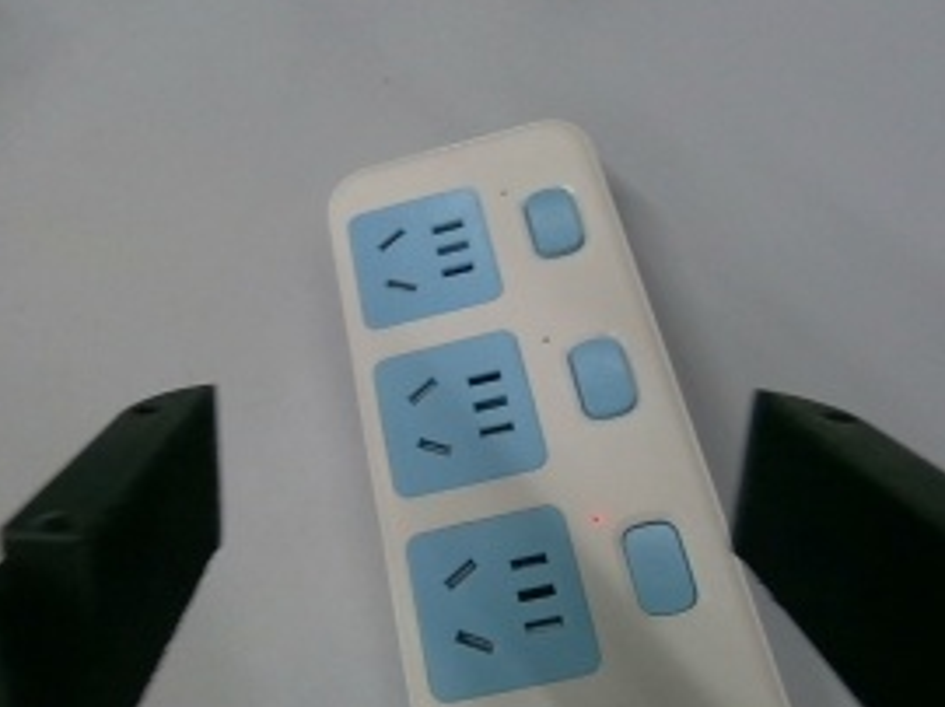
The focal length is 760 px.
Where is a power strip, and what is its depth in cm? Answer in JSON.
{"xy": [554, 481], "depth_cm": 16.1}
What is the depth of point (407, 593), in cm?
15.9
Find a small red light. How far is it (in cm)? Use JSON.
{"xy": [600, 519], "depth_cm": 15.6}
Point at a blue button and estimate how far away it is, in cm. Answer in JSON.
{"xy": [603, 376], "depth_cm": 16.7}
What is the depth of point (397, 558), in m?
0.16
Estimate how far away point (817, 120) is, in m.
0.21
